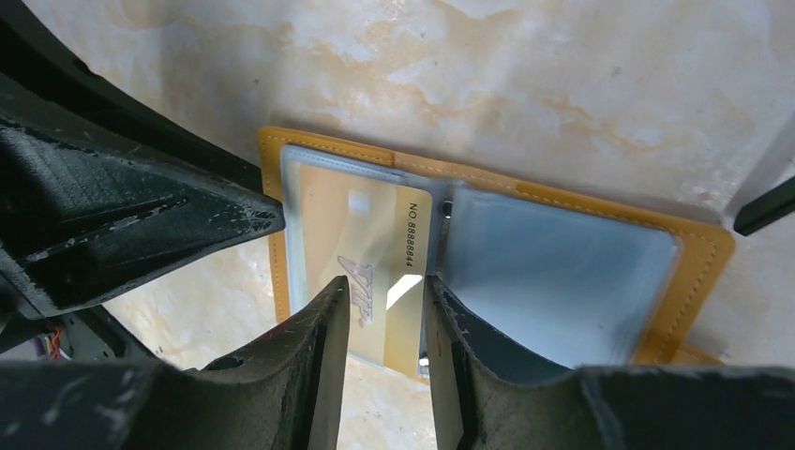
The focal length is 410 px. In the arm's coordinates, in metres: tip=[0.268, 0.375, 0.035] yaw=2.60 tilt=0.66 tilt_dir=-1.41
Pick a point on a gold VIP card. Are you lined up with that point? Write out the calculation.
Gold VIP card: at (375, 254)
Going straight down, the gripper lands at: (396, 274)
Gap right in the picture ≈ -0.009 m
Gap up in the picture ≈ 0.006 m
Picture right, in the arm's axes = (cos(yaw), sin(yaw)) = (cos(2.60), sin(2.60)) = (-0.857, 0.516)
Picture up, in the arm's axes = (-sin(yaw), cos(yaw)) = (-0.516, -0.857)
Move = gap right × picture right + gap up × picture up = -0.009 × (-0.857, 0.516) + 0.006 × (-0.516, -0.857) = (0.005, -0.010) m
New position = tip + move = (0.268, 0.375) + (0.005, -0.010) = (0.273, 0.365) m
Length of the move = √(0.005² + (-0.010)²) = 0.011 m
Lined up (within 0.02 m)? 0.011 < 0.02, so yes
